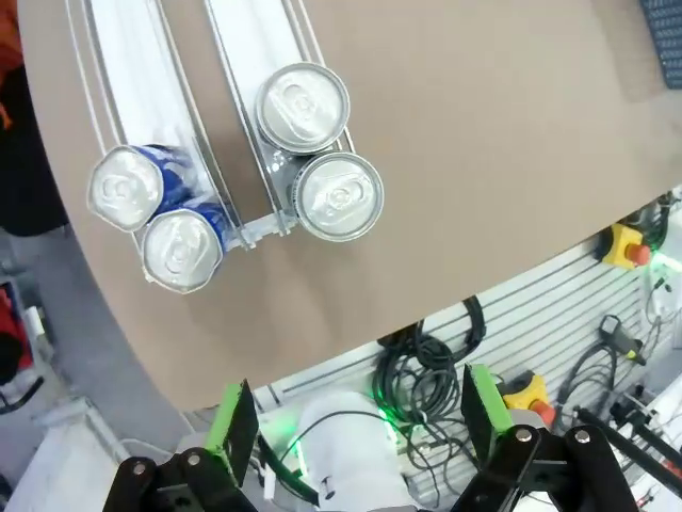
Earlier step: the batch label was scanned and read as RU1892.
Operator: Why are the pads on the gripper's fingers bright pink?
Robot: The pads on the gripper's fingers are actually green, not pink.
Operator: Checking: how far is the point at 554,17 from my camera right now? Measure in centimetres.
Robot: 36.8 cm
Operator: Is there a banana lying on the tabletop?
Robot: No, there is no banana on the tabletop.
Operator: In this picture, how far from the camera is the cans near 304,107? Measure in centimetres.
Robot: 21.3 cm
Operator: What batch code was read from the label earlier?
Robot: RU1892
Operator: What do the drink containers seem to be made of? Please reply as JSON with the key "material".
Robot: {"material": "metal"}
